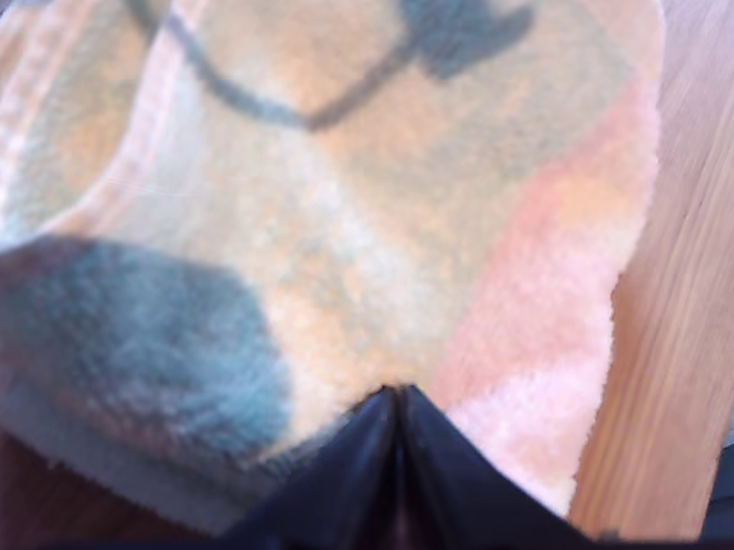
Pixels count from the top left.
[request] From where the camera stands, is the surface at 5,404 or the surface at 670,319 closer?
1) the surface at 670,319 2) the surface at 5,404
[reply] 2)
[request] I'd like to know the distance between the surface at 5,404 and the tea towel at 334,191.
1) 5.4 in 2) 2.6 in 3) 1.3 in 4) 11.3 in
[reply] 2)
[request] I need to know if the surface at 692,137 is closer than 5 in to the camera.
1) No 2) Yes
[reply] 1)
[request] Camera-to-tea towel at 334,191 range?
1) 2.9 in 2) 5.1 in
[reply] 2)
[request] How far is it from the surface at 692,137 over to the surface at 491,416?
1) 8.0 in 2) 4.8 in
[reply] 2)
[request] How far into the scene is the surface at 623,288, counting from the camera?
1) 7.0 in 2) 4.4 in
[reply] 1)
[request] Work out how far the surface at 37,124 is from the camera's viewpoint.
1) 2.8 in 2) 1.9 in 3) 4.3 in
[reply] 3)
